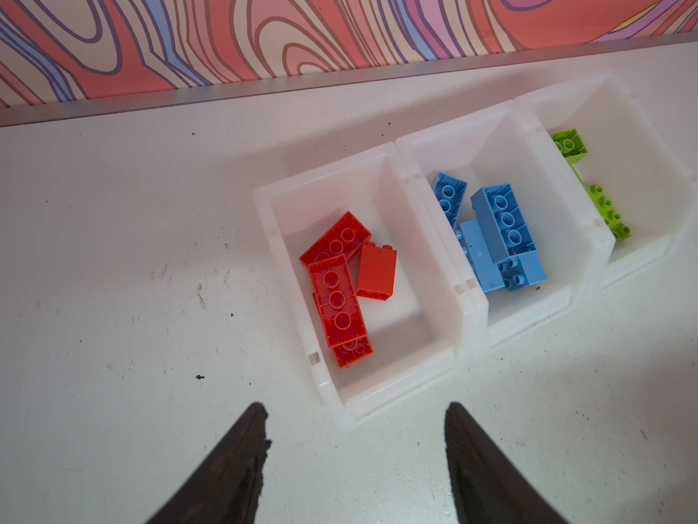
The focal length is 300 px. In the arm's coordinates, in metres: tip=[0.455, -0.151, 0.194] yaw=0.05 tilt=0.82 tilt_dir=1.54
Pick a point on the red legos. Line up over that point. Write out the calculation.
Red legos: pixel (341, 292)
Going straight down, the gripper lands at: (337, 395)
Offset right in the image ≈ 0.004 m
Offset up in the image ≈ 0.072 m
Image right, in the arm's axes = (cos(yaw), sin(yaw)) = (cos(0.05), sin(0.05)) = (0.999, 0.050)
Image up, in the arm's axes = (-sin(yaw), cos(yaw)) = (-0.050, 0.999)
Move = offset right * image right + offset up * image up = 0.004 * (0.999, 0.050) + 0.072 * (-0.050, 0.999) = (0.000, 0.072) m
Target = tip + move = (0.455, -0.151) + (0.000, 0.072) = (0.455, -0.079) m
Length of the move = sqrt(0.000^2 + 0.072^2) = 0.072 m
Lined up already (within 0.02 m)? 0.072 >= 0.02, so no
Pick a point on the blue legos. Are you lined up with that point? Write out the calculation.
Blue legos: pixel (500, 233)
Going straight down, the gripper lands at: (337, 395)
Offset right in the image ≈ 0.138 m
Offset up in the image ≈ 0.116 m
Image right, in the arm's axes = (cos(yaw), sin(yaw)) = (cos(0.05), sin(0.05)) = (0.999, 0.050)
Image up, in the arm's axes = (-sin(yaw), cos(yaw)) = (-0.050, 0.999)
Move = offset right * image right + offset up * image up = 0.138 * (0.999, 0.050) + 0.116 * (-0.050, 0.999) = (0.132, 0.123) m
Target = tip + move = (0.455, -0.151) + (0.132, 0.123) = (0.587, -0.028) m
Length of the move = sqrt(0.132^2 + 0.123^2) = 0.180 m
Lined up (within 0.02 m)? 0.180 >= 0.02, so no
